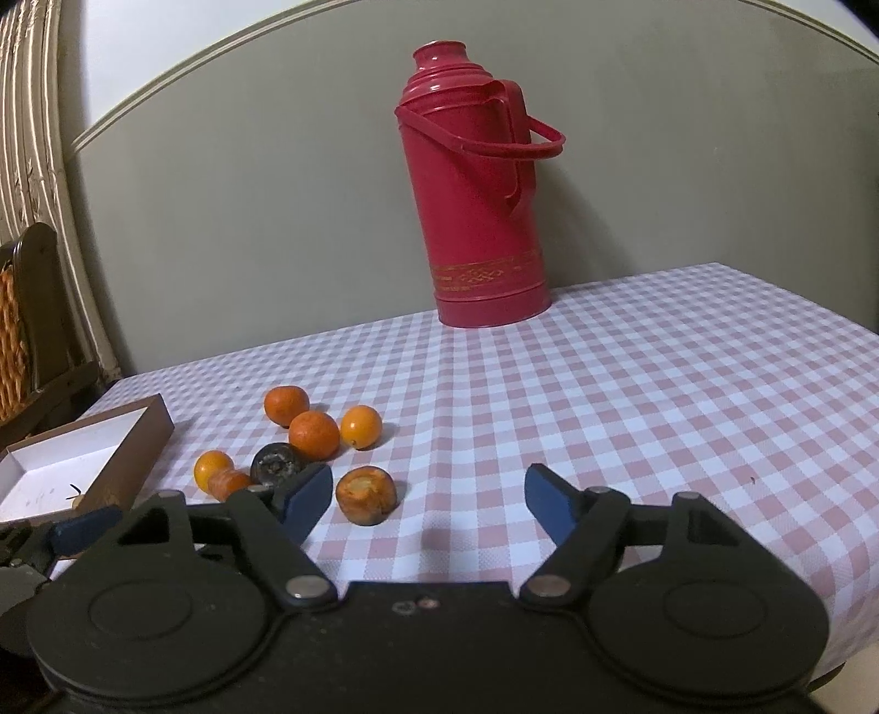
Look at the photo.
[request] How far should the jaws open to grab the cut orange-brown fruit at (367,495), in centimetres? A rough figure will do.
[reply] 3 cm
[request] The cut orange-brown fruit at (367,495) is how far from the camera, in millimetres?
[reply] 218 mm
